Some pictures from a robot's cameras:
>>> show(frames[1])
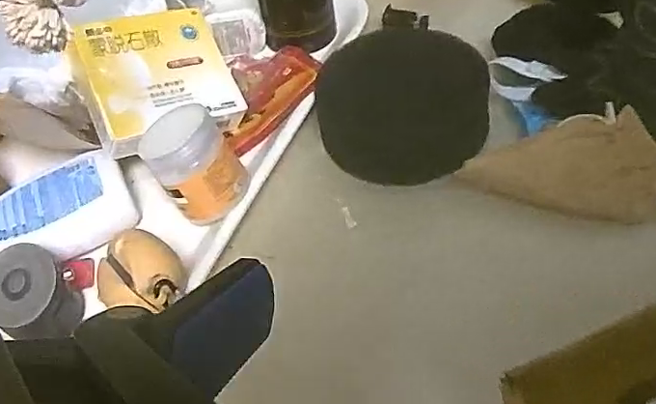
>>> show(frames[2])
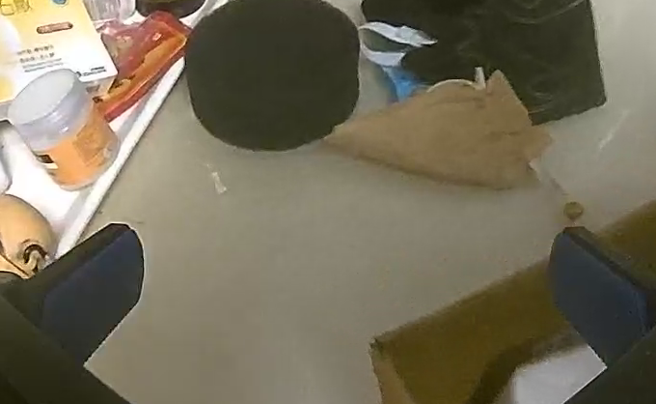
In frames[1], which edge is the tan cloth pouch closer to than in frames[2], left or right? right
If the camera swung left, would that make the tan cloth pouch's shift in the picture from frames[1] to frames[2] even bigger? no
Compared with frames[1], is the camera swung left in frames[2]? no
